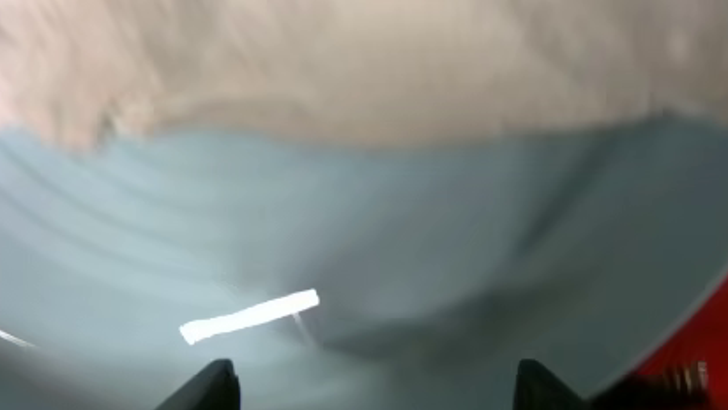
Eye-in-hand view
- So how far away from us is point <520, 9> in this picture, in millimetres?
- The depth is 90 millimetres.
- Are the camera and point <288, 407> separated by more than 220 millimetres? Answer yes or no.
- No.
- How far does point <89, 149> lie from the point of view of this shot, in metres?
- 0.098 metres, roughly.
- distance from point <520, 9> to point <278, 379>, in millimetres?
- roughly 86 millimetres
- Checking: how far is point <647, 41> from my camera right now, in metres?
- That's 0.090 metres.
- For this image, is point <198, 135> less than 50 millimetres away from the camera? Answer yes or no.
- No.
